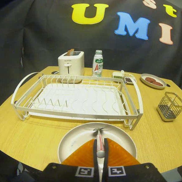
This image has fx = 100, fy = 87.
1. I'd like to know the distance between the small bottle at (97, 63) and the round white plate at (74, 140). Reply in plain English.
That's roughly 460 millimeters.
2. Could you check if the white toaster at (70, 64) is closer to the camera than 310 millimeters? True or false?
False.
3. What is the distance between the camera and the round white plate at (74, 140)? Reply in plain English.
Roughly 246 millimeters.
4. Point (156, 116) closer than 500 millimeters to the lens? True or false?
True.
